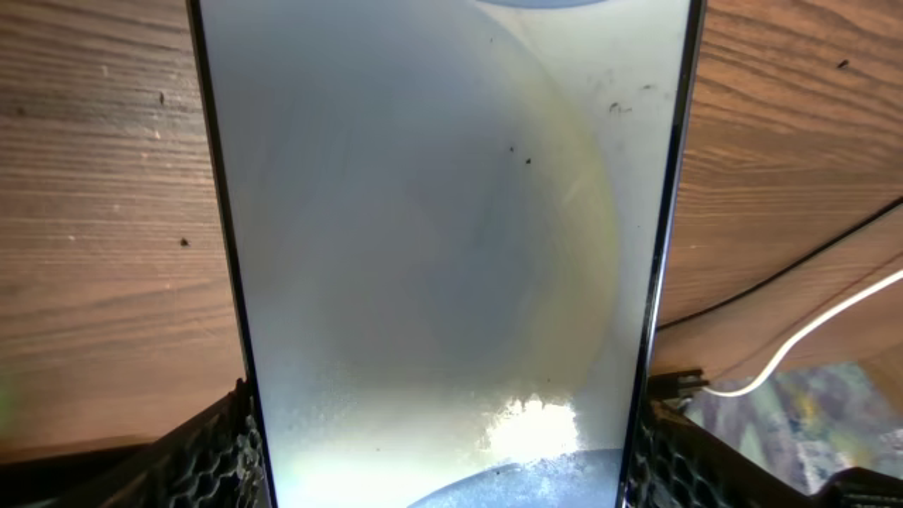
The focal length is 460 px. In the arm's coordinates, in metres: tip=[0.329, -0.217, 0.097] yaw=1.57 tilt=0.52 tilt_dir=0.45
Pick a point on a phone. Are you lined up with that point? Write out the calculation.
Phone: at (446, 133)
Spot straight below the gripper: (448, 417)
Offset right in the picture ≈ 0.005 m
Offset up in the picture ≈ 0.053 m
Picture right, in the arm's axes = (cos(yaw), sin(yaw)) = (cos(1.57), sin(1.57)) = (0.001, 1.000)
Picture up, in the arm's axes = (-sin(yaw), cos(yaw)) = (-1.000, 0.001)
Move = offset right × picture right + offset up × picture up = 0.005 × (0.001, 1.000) + 0.053 × (-1.000, 0.001) = (-0.053, 0.005) m
Target = tip + move = (0.329, -0.217) + (-0.053, 0.005) = (0.276, -0.212) m
Distance to move = √((-0.053)² + 0.005²) = 0.053 m
Lined up (within 0.02 m)? 0.053 ≥ 0.02, so no
